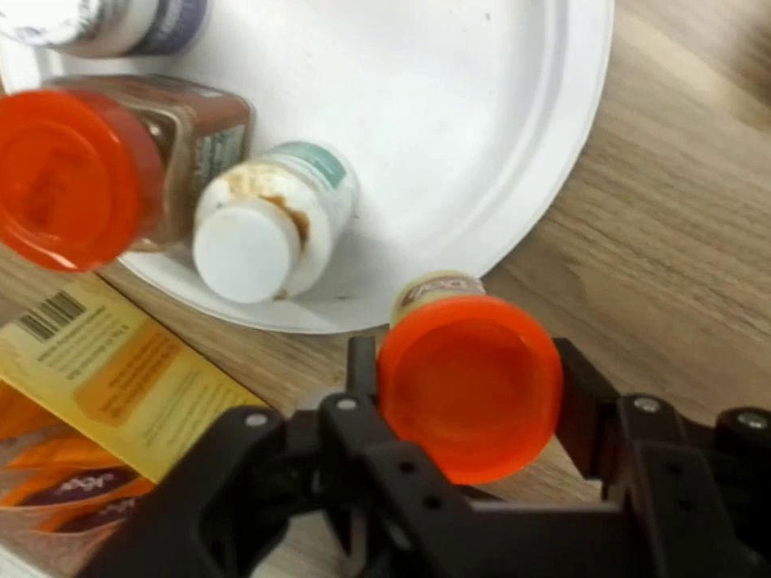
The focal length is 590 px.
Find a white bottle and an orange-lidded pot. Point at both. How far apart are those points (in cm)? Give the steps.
White bottle: pixel (277, 205), depth ≈ 16.7 cm
Orange-lidded pot: pixel (470, 364), depth ≈ 15.7 cm
Difference in the image plane ≈ 6.8 cm
Depth difference = 16.7 - 15.7 = 1.0 cm
Total distance = sqrt(difference in the image plane^2 + depth difference^2) = sqrt(6.8^2 + 1.0^2) = 6.9 cm
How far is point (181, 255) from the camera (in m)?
0.24
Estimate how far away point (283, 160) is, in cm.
18.0
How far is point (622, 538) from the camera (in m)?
0.09
